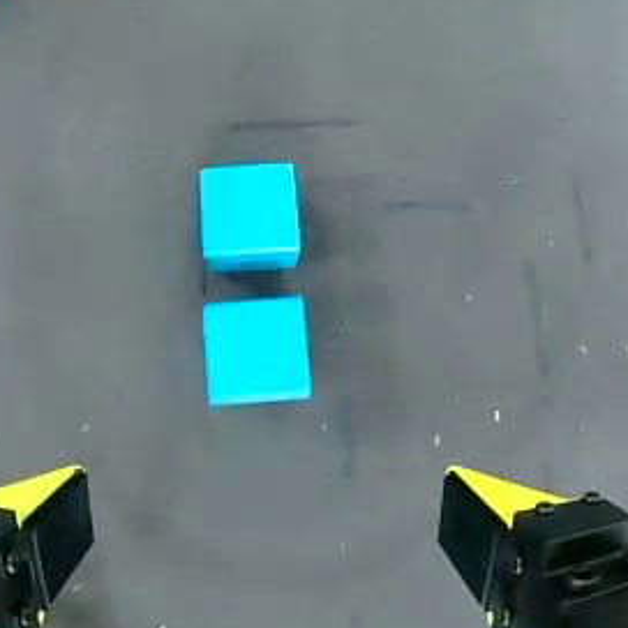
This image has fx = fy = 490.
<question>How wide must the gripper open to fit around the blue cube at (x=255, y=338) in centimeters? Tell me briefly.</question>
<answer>Somewhere near 3.0 cm.</answer>
